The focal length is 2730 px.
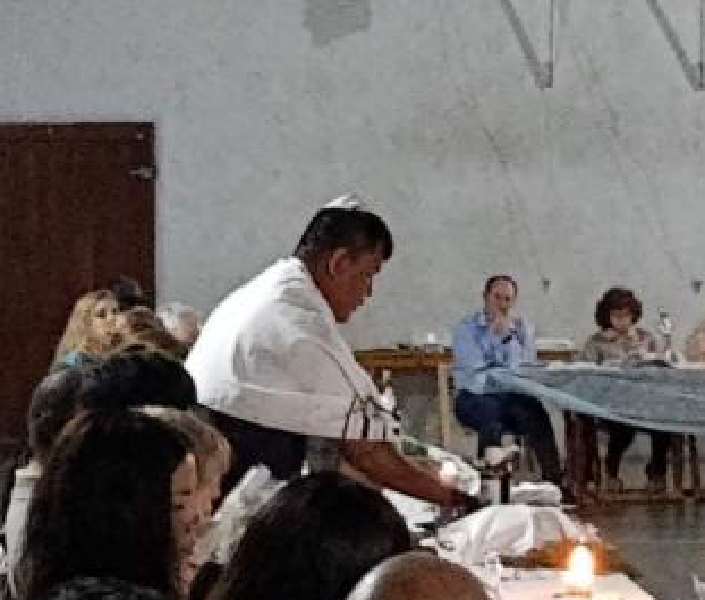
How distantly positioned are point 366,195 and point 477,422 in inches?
120

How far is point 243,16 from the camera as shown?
1687 cm

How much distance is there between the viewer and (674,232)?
55.0 ft

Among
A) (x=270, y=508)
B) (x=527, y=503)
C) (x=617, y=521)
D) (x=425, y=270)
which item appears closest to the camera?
(x=270, y=508)

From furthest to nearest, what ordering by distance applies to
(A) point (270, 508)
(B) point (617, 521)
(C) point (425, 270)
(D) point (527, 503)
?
(C) point (425, 270) → (B) point (617, 521) → (D) point (527, 503) → (A) point (270, 508)

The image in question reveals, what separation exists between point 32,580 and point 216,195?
13.1m

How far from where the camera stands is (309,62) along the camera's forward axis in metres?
16.9

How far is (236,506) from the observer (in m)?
5.71

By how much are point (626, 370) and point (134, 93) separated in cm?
467

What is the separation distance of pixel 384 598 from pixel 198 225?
13.7 metres

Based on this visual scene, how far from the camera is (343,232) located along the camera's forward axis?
6.02 meters

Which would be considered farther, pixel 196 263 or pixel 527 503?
pixel 196 263

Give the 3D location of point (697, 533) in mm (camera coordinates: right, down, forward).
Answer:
(1566, 1063, 12371)

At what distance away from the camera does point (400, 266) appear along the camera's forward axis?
1672 centimetres

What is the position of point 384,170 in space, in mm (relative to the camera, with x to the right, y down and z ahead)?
(195, -794, 16818)

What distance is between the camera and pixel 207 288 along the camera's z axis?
1688 centimetres

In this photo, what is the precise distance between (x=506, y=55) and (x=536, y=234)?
1121 mm

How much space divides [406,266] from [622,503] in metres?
3.11

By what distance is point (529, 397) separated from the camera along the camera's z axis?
555 inches

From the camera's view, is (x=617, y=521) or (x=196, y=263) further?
(x=196, y=263)

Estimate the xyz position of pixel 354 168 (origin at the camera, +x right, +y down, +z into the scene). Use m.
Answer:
(0.01, -0.81, 16.83)

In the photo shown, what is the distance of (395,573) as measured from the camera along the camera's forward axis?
10.5 ft

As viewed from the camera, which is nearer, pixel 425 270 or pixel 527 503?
pixel 527 503
